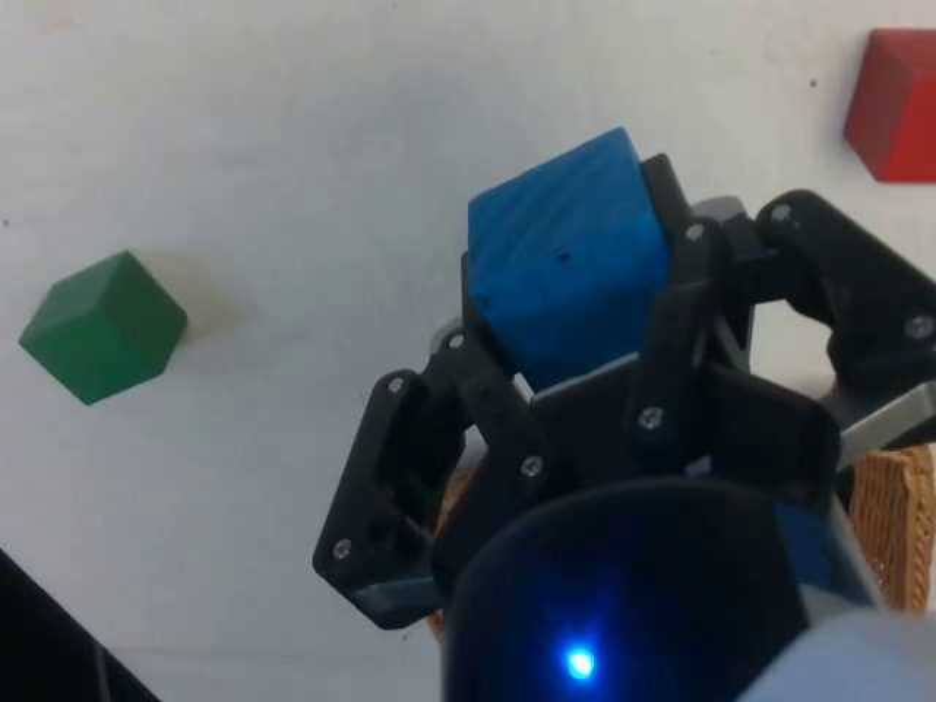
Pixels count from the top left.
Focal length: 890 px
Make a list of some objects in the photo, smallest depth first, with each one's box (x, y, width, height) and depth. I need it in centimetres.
red cube: [845, 29, 91, 154]; 36.3 cm
green cube: [19, 252, 168, 153]; 42.7 cm
brown wicker basket: [850, 446, 86, 167]; 51.9 cm

